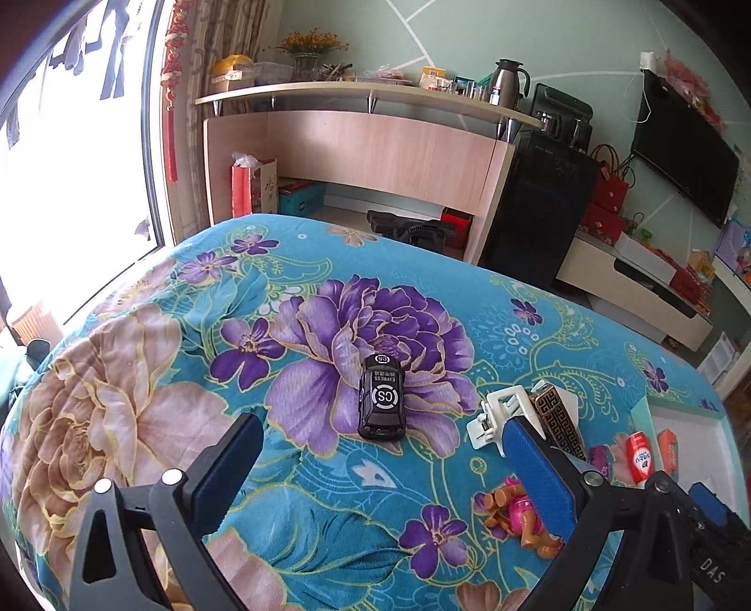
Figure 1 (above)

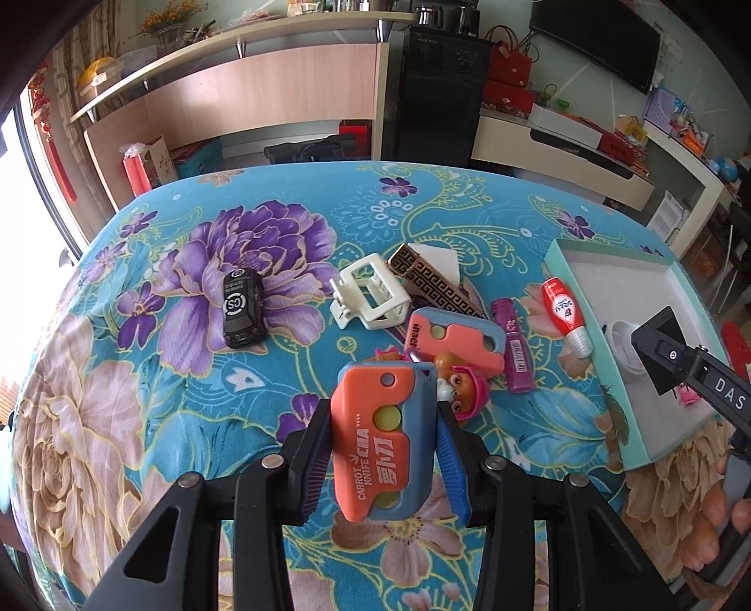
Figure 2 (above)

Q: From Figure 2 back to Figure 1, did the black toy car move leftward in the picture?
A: no
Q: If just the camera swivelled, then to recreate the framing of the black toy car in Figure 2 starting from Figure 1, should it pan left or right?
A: right
